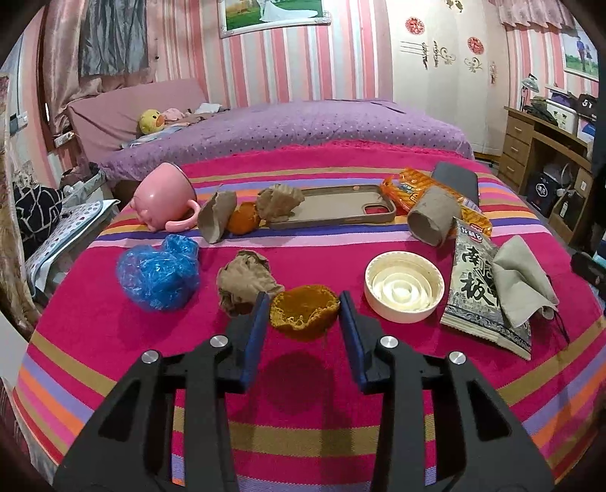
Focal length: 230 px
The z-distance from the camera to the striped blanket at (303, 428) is 99 mm.
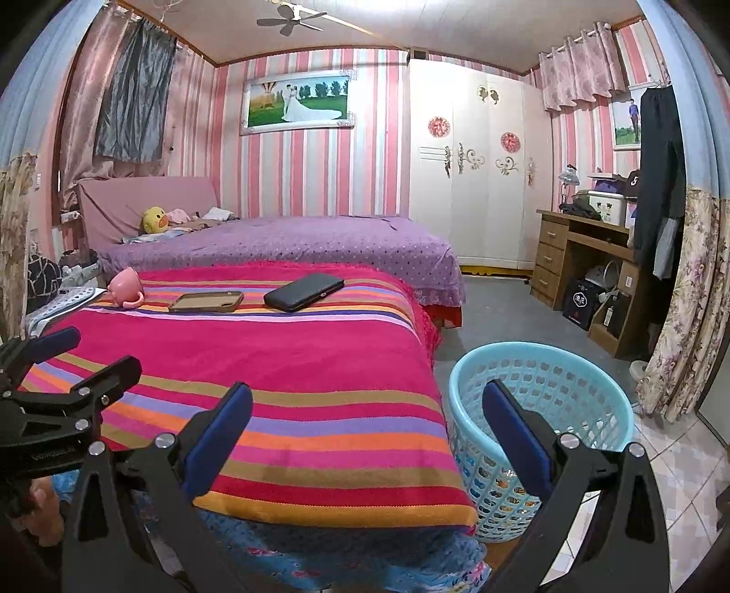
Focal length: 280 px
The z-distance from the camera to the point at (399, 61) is 2358 mm.
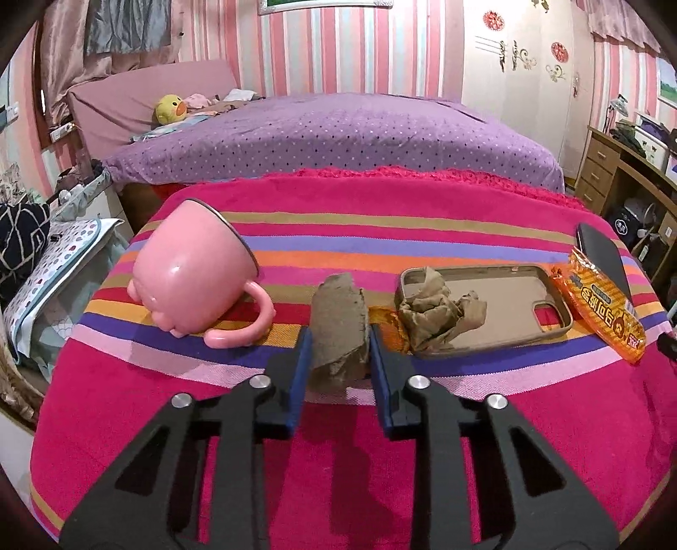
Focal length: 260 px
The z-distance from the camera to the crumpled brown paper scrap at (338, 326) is 119 mm.
